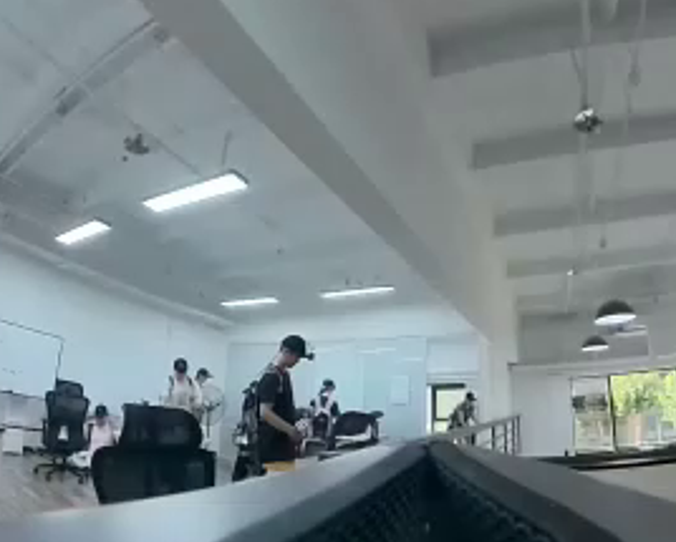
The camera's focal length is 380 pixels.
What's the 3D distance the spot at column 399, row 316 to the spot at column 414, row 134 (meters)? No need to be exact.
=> about 4.32 meters
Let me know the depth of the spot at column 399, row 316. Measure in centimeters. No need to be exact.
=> about 630 centimeters
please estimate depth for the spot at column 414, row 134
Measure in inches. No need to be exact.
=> about 92 inches
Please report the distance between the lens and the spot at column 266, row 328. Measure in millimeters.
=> about 7016 millimeters
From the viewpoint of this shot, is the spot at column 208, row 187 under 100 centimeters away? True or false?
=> false
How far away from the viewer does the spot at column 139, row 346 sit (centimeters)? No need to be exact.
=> about 632 centimeters
